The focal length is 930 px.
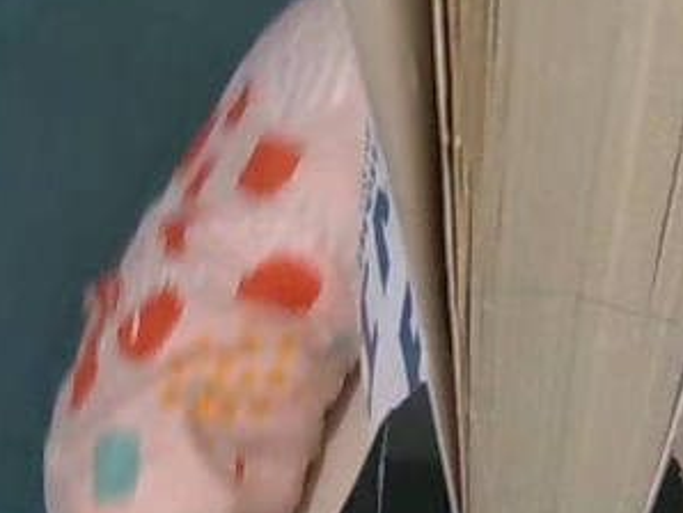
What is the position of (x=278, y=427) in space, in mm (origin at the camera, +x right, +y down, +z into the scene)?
(-41, 115, 627)

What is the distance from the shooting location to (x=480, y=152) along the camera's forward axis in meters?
0.061

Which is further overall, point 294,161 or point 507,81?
point 294,161

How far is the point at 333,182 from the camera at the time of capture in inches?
26.80

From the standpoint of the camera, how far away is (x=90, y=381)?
2.398ft

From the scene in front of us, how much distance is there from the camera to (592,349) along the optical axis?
0.203 ft

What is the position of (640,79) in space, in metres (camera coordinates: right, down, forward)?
(0.019, -0.011, 0.058)

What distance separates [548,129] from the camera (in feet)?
0.195

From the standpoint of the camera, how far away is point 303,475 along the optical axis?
0.649 meters

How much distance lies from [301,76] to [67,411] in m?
0.328

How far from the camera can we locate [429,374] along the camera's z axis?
67mm

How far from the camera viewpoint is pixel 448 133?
6.2 centimetres

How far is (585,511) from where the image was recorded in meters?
0.066

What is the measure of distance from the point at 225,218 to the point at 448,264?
0.652m

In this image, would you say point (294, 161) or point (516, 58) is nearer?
point (516, 58)

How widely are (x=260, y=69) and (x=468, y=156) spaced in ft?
2.575

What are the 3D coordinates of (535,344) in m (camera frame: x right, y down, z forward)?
(0.013, 0.006, 0.062)

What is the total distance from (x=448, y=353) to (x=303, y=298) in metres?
0.580

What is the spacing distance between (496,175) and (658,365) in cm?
1.7

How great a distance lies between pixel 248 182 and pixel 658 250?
670 millimetres
